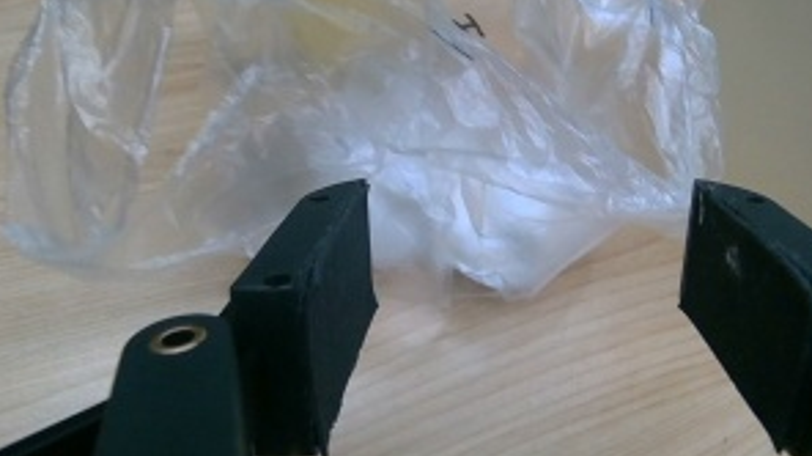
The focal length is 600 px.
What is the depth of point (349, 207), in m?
0.090
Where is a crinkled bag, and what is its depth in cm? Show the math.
Pixel: (434, 12)
Edge pixels: (12, 79), (714, 79)
Span in pixels = 714 - 12 = 702 px
True span ≈ 18.9 cm
Depth = focal length · true span / span in pixels = 600 · 18.9 / 702 = 16.2 cm
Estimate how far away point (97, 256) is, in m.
0.143
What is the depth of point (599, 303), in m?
0.250
